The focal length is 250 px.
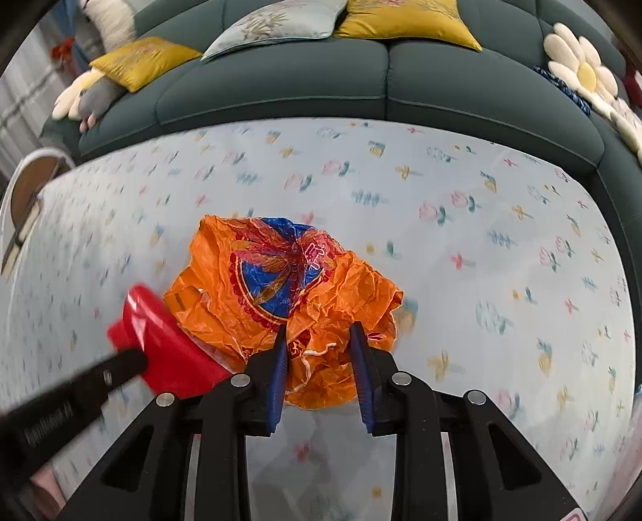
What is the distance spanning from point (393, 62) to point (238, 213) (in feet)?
1.86

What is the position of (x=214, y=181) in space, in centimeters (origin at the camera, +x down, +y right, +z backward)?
(-6.9, -9.1, -19.6)

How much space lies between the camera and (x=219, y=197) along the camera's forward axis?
185 mm

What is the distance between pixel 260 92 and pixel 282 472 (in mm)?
684

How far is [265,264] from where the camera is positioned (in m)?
0.12

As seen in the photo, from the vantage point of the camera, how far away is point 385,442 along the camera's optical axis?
0.316 ft

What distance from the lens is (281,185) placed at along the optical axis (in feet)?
0.59

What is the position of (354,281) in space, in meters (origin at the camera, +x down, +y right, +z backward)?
(0.009, 0.015, -0.110)

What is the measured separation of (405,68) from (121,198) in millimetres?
599

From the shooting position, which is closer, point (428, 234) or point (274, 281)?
point (274, 281)

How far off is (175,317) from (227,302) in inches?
1.31

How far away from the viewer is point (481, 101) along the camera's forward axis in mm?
404

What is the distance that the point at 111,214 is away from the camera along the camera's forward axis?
0.668 ft

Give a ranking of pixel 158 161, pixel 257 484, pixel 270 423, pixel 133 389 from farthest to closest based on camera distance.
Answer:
pixel 158 161, pixel 133 389, pixel 257 484, pixel 270 423

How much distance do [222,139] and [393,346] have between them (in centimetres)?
24.6

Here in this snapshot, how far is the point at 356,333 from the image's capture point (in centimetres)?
9.6

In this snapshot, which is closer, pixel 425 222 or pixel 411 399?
pixel 411 399

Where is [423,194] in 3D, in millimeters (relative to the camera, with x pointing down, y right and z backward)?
(-47, 71, -163)

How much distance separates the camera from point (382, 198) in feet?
0.54

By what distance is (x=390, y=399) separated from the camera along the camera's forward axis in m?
0.07

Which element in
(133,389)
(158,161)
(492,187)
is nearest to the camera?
(133,389)

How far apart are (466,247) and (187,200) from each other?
8.47 inches

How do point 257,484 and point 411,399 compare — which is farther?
point 257,484
